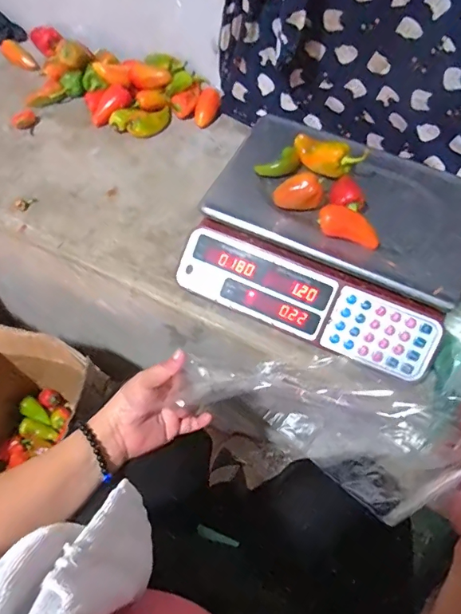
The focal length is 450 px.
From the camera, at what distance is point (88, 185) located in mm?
751

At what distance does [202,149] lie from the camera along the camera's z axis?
2.614 feet

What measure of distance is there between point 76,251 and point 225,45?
407 millimetres

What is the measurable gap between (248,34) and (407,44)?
23.1 cm

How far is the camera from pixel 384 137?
0.744m

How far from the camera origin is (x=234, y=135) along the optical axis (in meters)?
0.811

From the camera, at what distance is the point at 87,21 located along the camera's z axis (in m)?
0.909

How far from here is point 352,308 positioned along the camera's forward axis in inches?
22.38

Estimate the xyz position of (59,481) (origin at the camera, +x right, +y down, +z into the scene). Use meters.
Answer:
(-0.157, 0.160, 0.413)

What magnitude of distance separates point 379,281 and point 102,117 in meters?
0.578

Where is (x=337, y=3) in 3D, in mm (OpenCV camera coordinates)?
(147, -415, 614)

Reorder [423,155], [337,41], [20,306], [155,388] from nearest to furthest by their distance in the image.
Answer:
[155,388]
[337,41]
[423,155]
[20,306]

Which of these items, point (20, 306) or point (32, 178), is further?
point (20, 306)

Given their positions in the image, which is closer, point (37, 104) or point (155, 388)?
point (155, 388)

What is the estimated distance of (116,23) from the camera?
90.0cm

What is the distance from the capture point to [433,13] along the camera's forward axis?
1.877 ft

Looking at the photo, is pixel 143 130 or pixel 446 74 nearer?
pixel 446 74

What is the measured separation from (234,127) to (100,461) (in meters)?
0.626

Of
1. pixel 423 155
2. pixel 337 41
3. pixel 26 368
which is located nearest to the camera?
pixel 337 41

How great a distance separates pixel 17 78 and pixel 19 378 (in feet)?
1.922

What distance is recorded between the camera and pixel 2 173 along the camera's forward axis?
74.9cm

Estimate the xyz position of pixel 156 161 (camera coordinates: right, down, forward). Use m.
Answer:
(-0.129, -0.255, 0.786)

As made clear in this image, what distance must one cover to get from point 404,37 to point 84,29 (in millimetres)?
650
